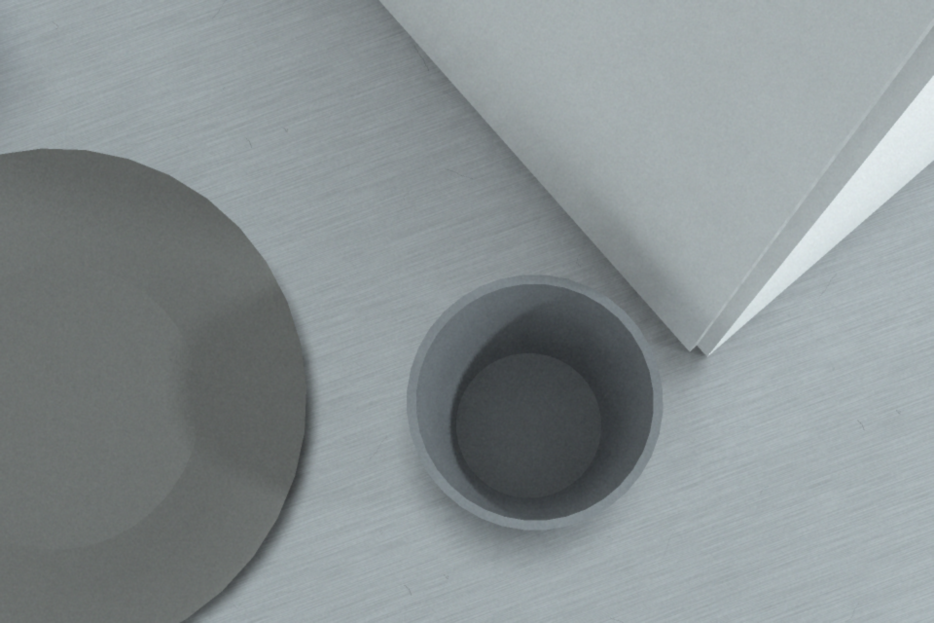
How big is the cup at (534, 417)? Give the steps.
Actual span ≈ 8.1 cm
Edges: (534, 274), (534, 529)
Span in pixels = 529 − 274 = 255 px
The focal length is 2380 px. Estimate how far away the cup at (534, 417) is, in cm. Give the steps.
Depth = focal length × actual span / span in pixels = 2380 × 8.1 / 255 = 75.6 cm
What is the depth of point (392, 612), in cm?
83.0
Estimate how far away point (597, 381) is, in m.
0.82
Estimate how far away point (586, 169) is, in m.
0.76
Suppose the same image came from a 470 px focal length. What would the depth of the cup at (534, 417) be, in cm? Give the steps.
Depth = focal length × actual span / span in pixels = 470 × 8.1 / 255 = 14.9 cm
